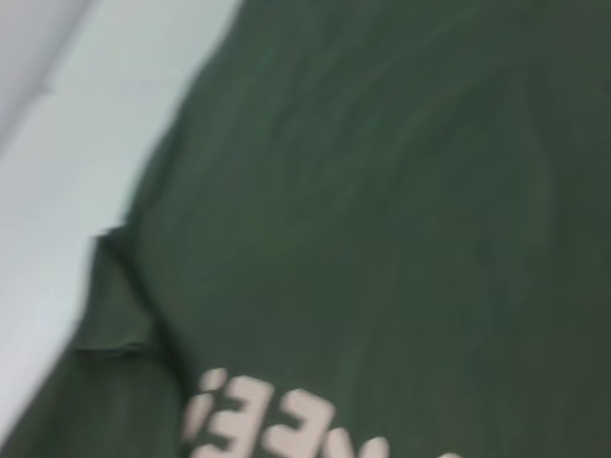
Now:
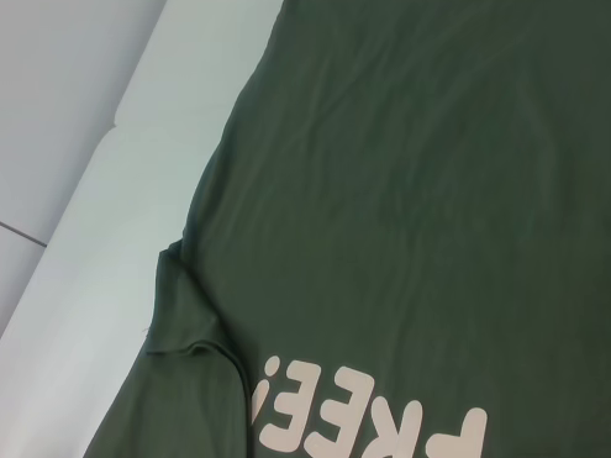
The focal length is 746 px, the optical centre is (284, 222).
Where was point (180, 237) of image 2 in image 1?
[120, 223]
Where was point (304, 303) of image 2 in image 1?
[256, 312]
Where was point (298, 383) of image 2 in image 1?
[243, 402]
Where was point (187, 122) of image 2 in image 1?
[132, 96]
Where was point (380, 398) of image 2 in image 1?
[340, 429]
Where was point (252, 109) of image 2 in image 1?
[208, 89]
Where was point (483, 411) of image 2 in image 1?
[458, 457]
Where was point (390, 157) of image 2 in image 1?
[363, 160]
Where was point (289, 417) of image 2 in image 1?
[230, 440]
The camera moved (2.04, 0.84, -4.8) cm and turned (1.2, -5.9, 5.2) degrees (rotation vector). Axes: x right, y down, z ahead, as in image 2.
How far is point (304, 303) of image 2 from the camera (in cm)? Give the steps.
Same point in image 1: (256, 312)
Lens distortion: small
With the camera's turn undone = (256, 312) rotated by (-1.2, 5.9, -5.2) degrees = (342, 327)
Disparity in x = 342 − 304 = 38 px
Pixels from centre = 342 − 284 = 58 px
Depth = (focal length × move right − pixels from centre × move ahead) ÷ disparity = (746 × 2.04 − 58 × (-4.8)) ÷ 38 = (1521.84 − (-278.4)) ÷ 38 = 1800.24 ÷ 38 = 47.4 cm
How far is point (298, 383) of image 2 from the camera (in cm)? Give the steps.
Same point in image 1: (243, 402)
Lens distortion: small
With the camera's turn undone = (243, 402) rotated by (-1.2, 5.9, -5.2) degrees = (337, 418)
Disparity in x = 337 − 298 = 39 px
Pixels from centre = 337 − 284 = 53 px
Depth = (focal length × move right − pixels from centre × move ahead) ÷ disparity = (746 × 2.04 − 53 × (-4.8)) ÷ 39 = (1521.84 − (-254.4)) ÷ 39 = 1776.24 ÷ 39 = 45.5 cm
